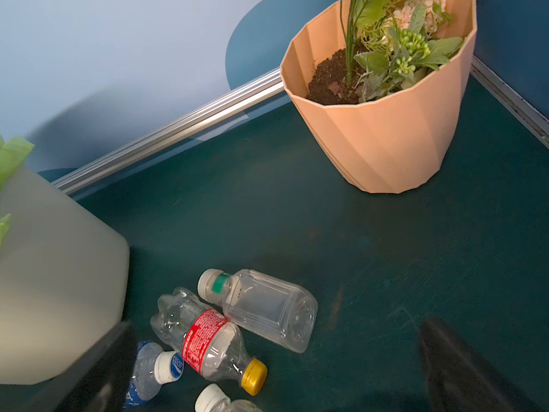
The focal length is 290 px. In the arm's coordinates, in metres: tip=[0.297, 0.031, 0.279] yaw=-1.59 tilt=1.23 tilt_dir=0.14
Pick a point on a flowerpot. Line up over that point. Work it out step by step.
Flowerpot: pixel (385, 142)
Spot straight below the gripper: (382, 407)
Gap right in the image ≈ 0.070 m
Gap up in the image ≈ 0.185 m
Image right, in the arm's axes = (cos(yaw), sin(yaw)) = (cos(-1.59), sin(-1.59)) = (-0.019, -1.000)
Image up, in the arm's axes = (-sin(yaw), cos(yaw)) = (1.000, -0.019)
Move = gap right * image right + gap up * image up = 0.070 * (-0.019, -1.000) + 0.185 * (1.000, -0.019) = (0.184, -0.074) m
Target = tip + move = (0.297, 0.031) + (0.184, -0.074) = (0.481, -0.043) m
Distance to move = sqrt(0.184^2 + (-0.074)^2) = 0.198 m
Lined up already (within 0.02 m)? 0.198 >= 0.02, so no
